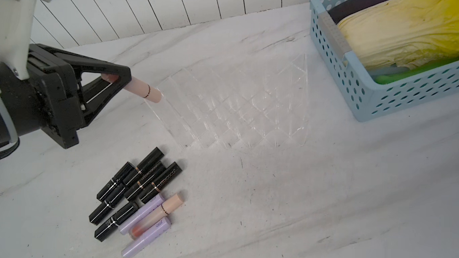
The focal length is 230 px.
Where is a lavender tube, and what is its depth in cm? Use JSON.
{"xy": [162, 226], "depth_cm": 33.9}
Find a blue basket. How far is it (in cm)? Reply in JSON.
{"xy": [372, 100], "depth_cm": 28.0}
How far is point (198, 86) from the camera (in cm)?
44.8
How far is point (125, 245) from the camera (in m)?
0.358
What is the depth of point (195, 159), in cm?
38.5
